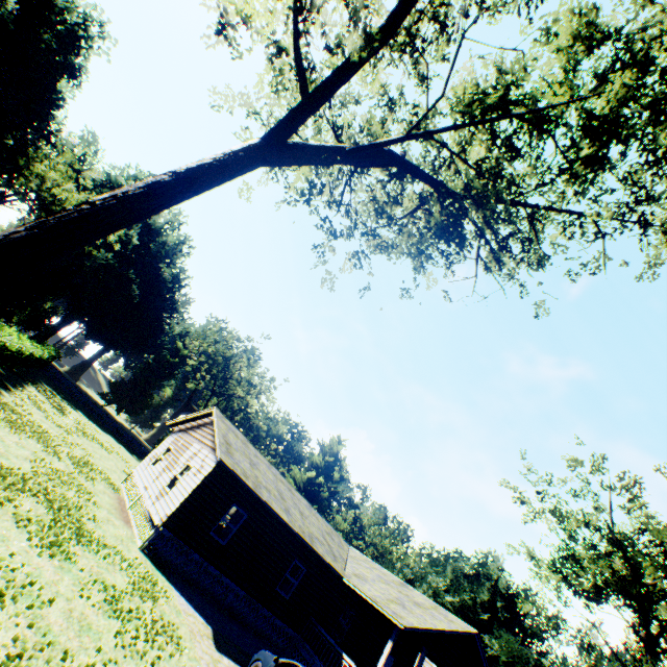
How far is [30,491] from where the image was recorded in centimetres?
1045

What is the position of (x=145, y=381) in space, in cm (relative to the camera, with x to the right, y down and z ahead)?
(-4255, 1096, 7544)

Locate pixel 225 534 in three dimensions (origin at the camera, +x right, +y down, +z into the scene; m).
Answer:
(-8.23, 15.30, 25.44)

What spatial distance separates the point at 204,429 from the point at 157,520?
6359mm

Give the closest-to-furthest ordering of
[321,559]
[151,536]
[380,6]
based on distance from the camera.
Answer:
[380,6]
[151,536]
[321,559]

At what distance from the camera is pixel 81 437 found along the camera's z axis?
25.1 m

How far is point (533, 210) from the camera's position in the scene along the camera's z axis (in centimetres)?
1142

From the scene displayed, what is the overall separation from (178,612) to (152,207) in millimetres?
13428

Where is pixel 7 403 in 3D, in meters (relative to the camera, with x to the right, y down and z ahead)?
(-16.31, 3.52, 16.70)

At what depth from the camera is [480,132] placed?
10.8 m

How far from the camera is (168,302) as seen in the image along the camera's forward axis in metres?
69.6

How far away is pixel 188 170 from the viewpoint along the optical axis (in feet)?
18.4

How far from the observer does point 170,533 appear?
14.5 meters

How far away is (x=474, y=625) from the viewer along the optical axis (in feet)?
163

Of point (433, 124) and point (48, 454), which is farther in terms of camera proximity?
point (48, 454)

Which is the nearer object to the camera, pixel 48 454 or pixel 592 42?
pixel 592 42

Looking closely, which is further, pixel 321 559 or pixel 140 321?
pixel 140 321

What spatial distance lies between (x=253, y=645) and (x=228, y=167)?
19.1m

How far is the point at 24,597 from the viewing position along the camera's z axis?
6410 mm

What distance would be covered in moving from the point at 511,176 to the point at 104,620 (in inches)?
639

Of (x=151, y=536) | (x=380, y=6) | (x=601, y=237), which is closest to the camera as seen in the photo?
(x=380, y=6)

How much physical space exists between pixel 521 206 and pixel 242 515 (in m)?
27.5

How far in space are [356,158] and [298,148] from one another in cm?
196
